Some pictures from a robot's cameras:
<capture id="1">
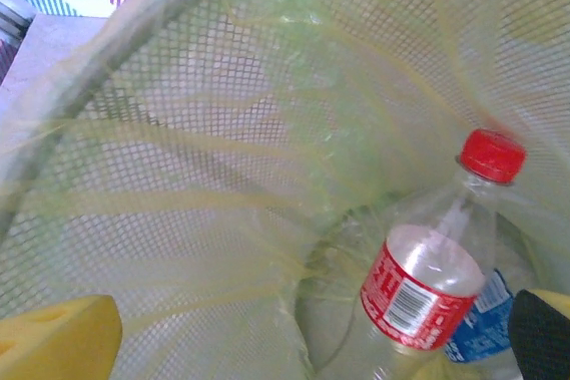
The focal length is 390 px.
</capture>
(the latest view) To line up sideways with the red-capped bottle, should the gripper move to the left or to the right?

Right.

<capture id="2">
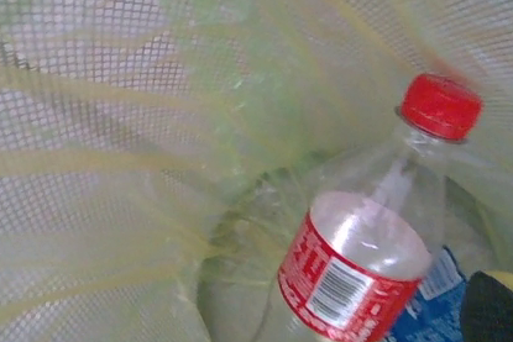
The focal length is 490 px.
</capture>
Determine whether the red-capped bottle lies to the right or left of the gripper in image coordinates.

Right.

